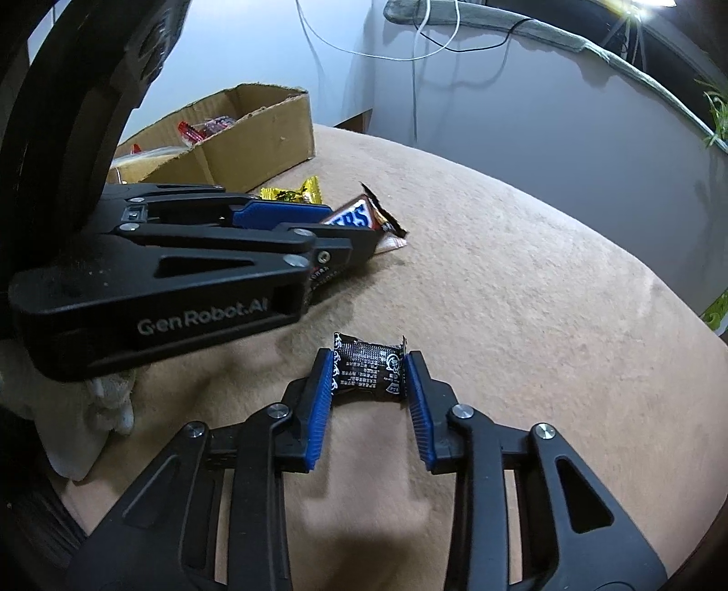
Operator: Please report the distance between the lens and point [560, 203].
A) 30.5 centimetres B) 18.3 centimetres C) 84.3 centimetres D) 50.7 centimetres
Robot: D
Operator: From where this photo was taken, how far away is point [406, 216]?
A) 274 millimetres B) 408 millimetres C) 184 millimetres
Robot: C
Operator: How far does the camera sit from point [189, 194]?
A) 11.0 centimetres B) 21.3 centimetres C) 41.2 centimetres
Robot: A
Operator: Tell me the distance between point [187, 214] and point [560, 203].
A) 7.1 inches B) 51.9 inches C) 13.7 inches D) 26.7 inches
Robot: D
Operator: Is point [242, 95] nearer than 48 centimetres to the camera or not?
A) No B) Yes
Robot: B
